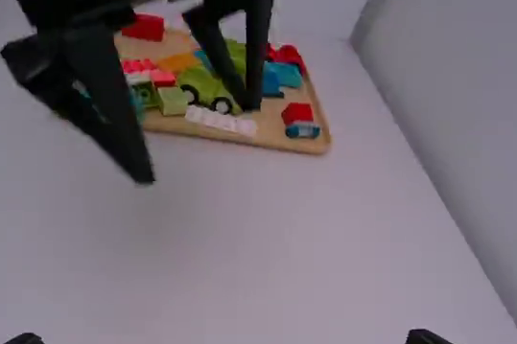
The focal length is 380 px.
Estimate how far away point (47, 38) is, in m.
0.156
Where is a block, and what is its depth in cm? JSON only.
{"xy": [174, 101], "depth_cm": 48.0}
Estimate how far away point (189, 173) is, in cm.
43.5
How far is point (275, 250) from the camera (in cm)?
39.2
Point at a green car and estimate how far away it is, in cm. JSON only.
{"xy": [205, 91], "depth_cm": 50.6}
